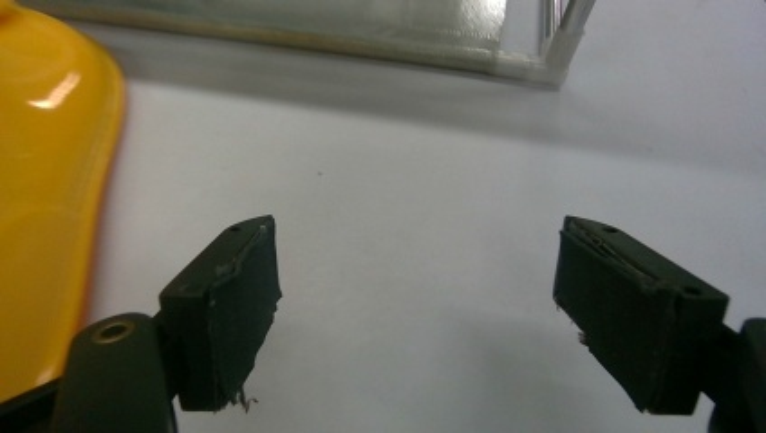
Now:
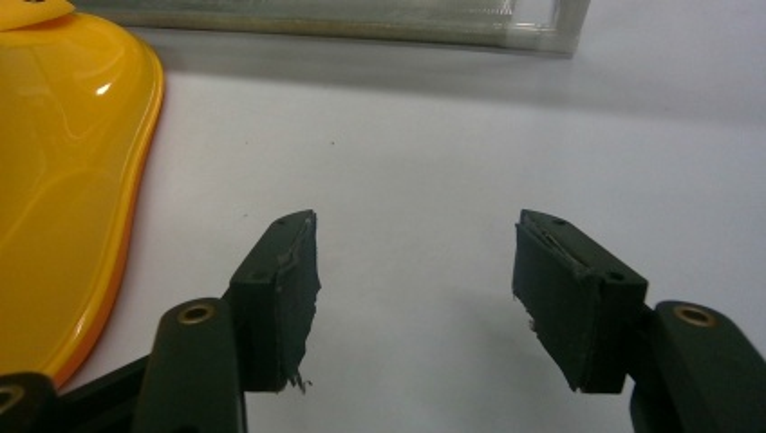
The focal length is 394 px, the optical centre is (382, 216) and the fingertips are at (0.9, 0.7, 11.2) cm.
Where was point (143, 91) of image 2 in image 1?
[100, 100]
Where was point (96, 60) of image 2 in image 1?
[44, 65]
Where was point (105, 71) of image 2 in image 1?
[57, 78]
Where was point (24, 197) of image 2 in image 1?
out of view
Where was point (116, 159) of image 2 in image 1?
[72, 184]
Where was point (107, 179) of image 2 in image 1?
[63, 208]
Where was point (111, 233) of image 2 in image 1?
[71, 274]
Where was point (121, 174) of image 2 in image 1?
[77, 203]
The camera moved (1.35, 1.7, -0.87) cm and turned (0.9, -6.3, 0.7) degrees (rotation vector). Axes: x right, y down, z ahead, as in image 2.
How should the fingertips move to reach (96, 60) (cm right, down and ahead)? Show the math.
Match in image 1: (44, 65)
Lens distortion: small
With the camera's turn undone = (44, 65) rotated by (-0.9, 6.3, -0.7) degrees = (113, 87)
Disparity in y = 87 - 60 = 27 px
Pixels from centre = 87 - 216 = -129 px
Depth = (focal length · move down - pixels from centre · move ahead) / disparity = (394 · 1.7 - (-129) · (-0.87)) / 27 = (669.8 - 112.23) / 27 = 557.57 / 27 = 20.7 cm
Right of the camera ≈ -15.2 cm
Down from the camera ≈ -8.3 cm
From the fingertips = (right, down, depth) - fingertips = (-15.2, -8.3, 20.7) - (0.9, 0.7, 11.2) = (-16.1, -9.0, 9.5) cm
Between the fingers? no
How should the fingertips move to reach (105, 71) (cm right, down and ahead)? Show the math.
Match in image 1: (57, 78)
Lens distortion: small
With the camera's turn undone = (57, 78) rotated by (-0.9, 6.3, -0.7) degrees = (124, 99)
Disparity in y = 99 - 71 = 28 px
Pixels from centre = 99 - 216 = -117 px
Depth = (focal length · move down - pixels from centre · move ahead) / disparity = (394 · 1.7 - (-117) · (-0.87)) / 28 = (669.8 - 101.79) / 28 = 568.01 / 28 = 20.3 cm
Right of the camera ≈ -14.4 cm
Down from the camera ≈ -7.6 cm
From the fingertips = (right, down, depth) - fingertips = (-14.4, -7.6, 20.3) - (0.9, 0.7, 11.2) = (-15.3, -8.3, 9.1) cm
Between the fingers? no
